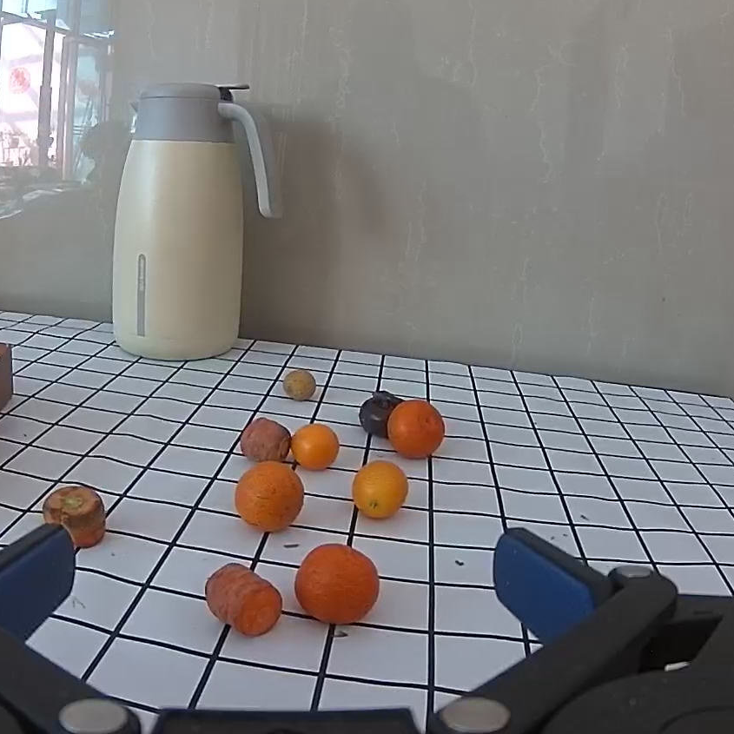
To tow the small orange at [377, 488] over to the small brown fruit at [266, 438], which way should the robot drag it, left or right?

left

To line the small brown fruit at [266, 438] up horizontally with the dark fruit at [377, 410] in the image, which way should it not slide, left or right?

left

